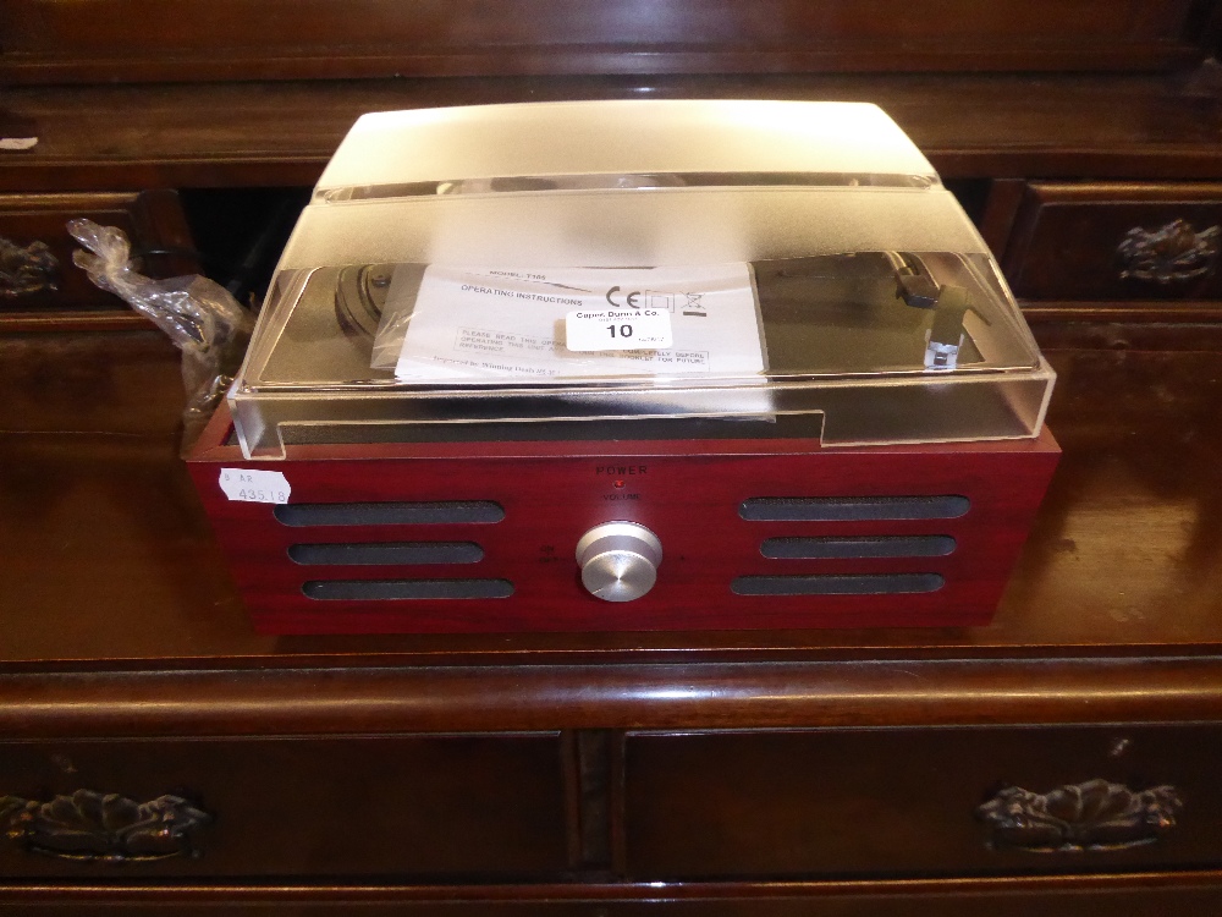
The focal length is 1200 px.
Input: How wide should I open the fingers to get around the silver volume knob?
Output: 1.3 inches
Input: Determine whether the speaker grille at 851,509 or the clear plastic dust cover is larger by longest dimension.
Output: The clear plastic dust cover
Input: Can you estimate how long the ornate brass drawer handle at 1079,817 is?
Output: 3.8 inches
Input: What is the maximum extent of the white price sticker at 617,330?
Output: 1.7 inches
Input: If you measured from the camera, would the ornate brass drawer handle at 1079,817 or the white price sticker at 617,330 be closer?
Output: The white price sticker
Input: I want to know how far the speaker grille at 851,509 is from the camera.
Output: 18.7 inches
